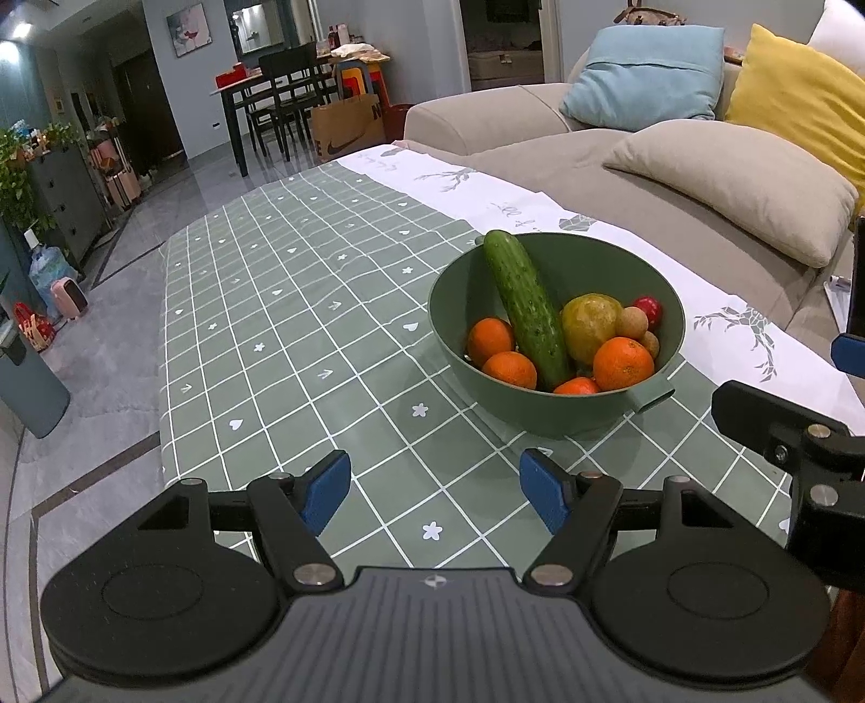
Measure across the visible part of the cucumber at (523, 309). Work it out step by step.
Real span ≈ 3.6 cm
Endpoints: (508, 315), (550, 300)
Span in the image = √((550 - 508)² + (315 - 300)²) = 45 px
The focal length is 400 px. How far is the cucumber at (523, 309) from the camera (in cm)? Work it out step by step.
Depth = focal length × real span / span in the image = 400 × 3.6 / 45 = 32.0 cm
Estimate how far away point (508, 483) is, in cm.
27.4
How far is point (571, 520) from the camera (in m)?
0.078
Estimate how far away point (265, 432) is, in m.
0.334
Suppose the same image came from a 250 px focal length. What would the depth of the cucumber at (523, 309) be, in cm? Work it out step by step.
Depth = focal length × real span / span in the image = 250 × 3.6 / 45 = 20.0 cm
